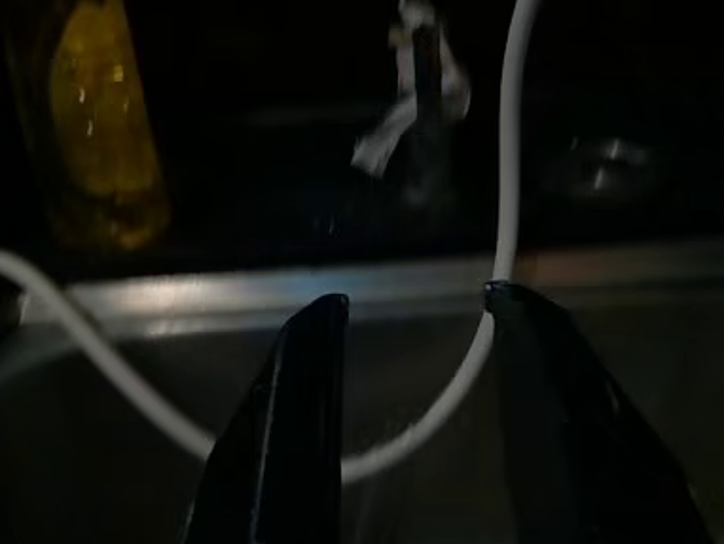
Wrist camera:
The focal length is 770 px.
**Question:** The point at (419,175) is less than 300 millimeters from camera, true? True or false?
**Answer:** False

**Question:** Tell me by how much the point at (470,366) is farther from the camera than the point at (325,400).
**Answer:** Around 344 millimeters

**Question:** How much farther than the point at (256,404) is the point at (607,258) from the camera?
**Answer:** Around 350 millimeters

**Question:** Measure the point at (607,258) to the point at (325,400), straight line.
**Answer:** Around 377 millimeters

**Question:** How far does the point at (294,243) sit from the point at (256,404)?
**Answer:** Around 386 millimeters

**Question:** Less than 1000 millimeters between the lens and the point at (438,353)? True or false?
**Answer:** True

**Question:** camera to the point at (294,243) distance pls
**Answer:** Around 466 millimeters

